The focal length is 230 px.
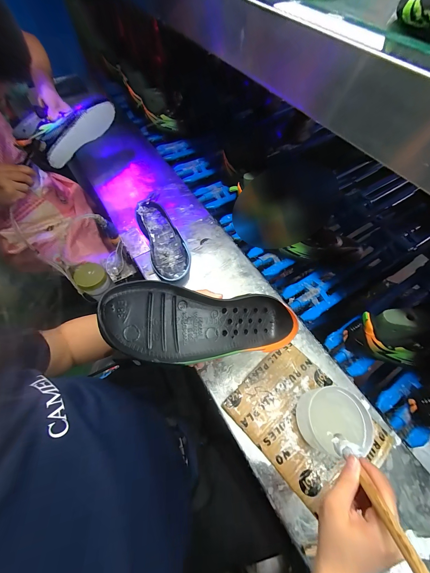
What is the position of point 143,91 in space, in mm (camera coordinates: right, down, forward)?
(-239, -652, 766)

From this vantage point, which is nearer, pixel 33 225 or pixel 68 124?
pixel 68 124

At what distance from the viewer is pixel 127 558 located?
0.623 feet

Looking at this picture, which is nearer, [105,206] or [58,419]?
[58,419]

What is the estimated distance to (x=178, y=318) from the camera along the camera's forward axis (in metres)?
0.309

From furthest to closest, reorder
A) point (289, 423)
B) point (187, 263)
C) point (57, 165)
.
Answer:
point (57, 165)
point (187, 263)
point (289, 423)

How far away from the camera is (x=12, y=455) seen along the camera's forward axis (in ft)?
0.549

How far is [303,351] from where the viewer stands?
469mm

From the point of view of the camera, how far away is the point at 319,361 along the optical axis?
1.519 ft

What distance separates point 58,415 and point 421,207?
1003mm

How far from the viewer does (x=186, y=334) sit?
0.309 metres

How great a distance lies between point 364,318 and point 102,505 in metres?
0.445

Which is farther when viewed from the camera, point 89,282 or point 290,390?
point 89,282

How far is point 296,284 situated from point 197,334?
360 mm

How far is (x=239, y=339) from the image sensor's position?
33.9 centimetres

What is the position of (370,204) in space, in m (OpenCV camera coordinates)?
(0.483, -0.258, 0.725)

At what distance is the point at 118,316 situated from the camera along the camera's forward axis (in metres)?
0.264

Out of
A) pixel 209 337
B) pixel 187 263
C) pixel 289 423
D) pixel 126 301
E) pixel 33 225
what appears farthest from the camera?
pixel 33 225

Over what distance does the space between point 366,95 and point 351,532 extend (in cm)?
66.3

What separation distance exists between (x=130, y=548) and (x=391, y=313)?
1.517ft

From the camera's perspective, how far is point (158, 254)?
0.561m

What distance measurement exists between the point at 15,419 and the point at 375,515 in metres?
0.335

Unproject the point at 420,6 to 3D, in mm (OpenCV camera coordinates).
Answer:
(198, -271, 223)
